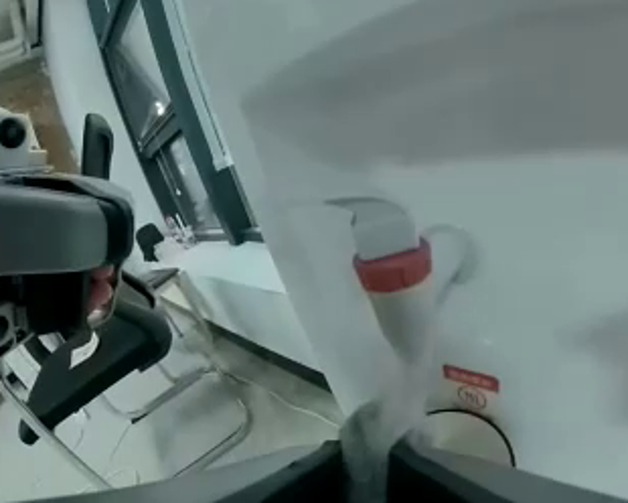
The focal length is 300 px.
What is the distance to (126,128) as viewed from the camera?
1.946m

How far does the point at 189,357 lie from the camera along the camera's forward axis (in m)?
1.402

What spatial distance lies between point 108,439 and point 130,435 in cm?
13.6

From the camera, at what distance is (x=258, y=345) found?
1.266m

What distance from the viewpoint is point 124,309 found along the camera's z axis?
0.708 m

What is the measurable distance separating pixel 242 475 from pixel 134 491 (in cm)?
2.8

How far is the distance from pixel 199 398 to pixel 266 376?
0.294 meters

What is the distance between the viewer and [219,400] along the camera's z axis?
1.065m

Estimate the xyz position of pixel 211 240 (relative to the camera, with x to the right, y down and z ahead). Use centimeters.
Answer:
(-60.9, -7.2, 182.5)

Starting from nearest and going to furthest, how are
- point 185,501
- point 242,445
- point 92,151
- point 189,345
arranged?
point 185,501, point 92,151, point 242,445, point 189,345

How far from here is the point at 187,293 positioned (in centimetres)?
143.2

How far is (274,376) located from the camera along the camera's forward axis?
110.2 centimetres

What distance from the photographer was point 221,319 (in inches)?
53.09

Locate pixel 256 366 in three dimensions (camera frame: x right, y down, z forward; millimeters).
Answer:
(-245, 461, 1198)

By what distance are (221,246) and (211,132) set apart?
560 mm

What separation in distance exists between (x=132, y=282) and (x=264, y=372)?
0.577m

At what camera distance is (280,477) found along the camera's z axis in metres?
0.070

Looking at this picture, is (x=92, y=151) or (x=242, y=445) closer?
(x=92, y=151)

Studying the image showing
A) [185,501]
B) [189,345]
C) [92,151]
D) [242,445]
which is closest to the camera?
[185,501]

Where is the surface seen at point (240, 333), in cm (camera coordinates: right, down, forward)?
(-31.8, 34.0, 126.3)

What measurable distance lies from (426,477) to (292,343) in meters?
0.934

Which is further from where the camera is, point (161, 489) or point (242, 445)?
point (242, 445)
